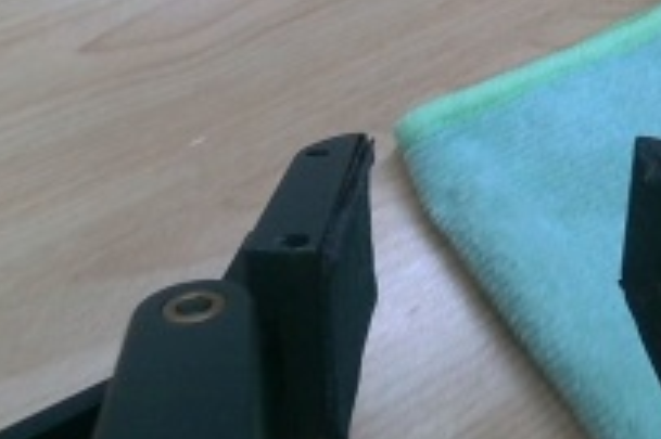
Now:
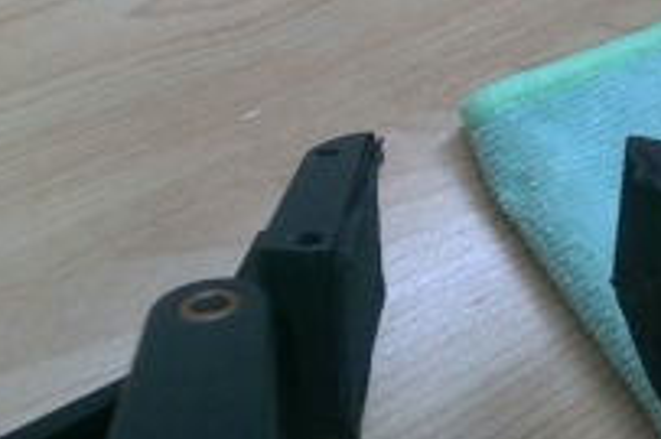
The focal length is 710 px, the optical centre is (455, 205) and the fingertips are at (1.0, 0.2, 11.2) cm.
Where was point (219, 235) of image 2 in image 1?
[167, 258]
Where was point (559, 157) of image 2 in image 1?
[485, 172]
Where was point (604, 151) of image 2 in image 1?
[529, 165]
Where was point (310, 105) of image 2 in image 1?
[253, 131]
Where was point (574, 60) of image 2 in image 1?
[502, 79]
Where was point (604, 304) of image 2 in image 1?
[526, 309]
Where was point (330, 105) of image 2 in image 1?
[272, 130]
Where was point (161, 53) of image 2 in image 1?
[110, 86]
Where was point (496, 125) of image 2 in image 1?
[426, 144]
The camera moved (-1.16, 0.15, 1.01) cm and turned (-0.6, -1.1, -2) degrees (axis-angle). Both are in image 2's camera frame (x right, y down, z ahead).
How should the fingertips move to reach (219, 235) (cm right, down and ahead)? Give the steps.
Match in image 1: (167, 258)
Lens distortion: small
Without the rotation = (167, 258) rotated by (0.6, 1.1, 2) degrees = (181, 240)
Parallax in x = 181 - 219 = -38 px
Pixels from centre = 181 - 455 = -274 px
Depth = (focal length * move right - pixels from centre * move ahead) / parallax = (710 * (-1.16) - (-274) * 1.01) / (-38) = (-823.6 - (-276.74)) / (-38) = -546.86 / (-38) = 14.4 cm
Right of the camera = (x - centre x) * depth / focal length = (219 - 455) * 14.4 / 710 = -4.8 cm
Down from the camera = (y - centre y) * depth / focal length = (235 - 205) * 14.4 / 710 = 0.6 cm
From the fingertips = (right, down, depth) - fingertips = (-4.8, 0.6, 14.4) - (1.0, 0.2, 11.2) = (-5.8, 0.4, 3.2) cm
Between the fingers? no
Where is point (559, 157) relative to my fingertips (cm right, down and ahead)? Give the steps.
Match in image 1: (485, 172)
Lens distortion: small
Without the rotation = (485, 172) rotated by (0.6, 1.1, 2) degrees = (500, 166)
Parallax in x = 500 - 559 = -59 px
Pixels from centre = 500 - 455 = 45 px
Depth = (focal length * move right - pixels from centre * move ahead) / parallax = (710 * (-1.16) - 45 * 1.01) / (-59) = (-823.6 - 45.45) / (-59) = -869.05 / (-59) = 14.7 cm
Right of the camera = (x - centre x) * depth / focal length = (559 - 455) * 14.7 / 710 = 2.2 cm
Down from the camera = (y - centre y) * depth / focal length = (157 - 205) * 14.7 / 710 = -1.0 cm
From the fingertips = (right, down, depth) - fingertips = (2.2, -1.0, 14.7) - (1.0, 0.2, 11.2) = (1.2, -1.2, 3.5) cm
Between the fingers? no
